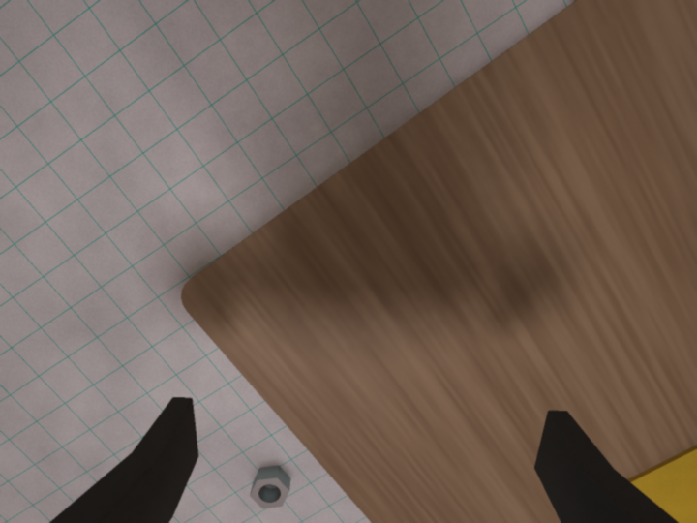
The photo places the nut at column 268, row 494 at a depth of 21.0cm.
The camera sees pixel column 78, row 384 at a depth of 19.4cm.
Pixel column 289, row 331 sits 19.0cm from the camera.
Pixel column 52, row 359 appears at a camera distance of 19.1cm.
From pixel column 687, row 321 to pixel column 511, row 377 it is 8.2cm.
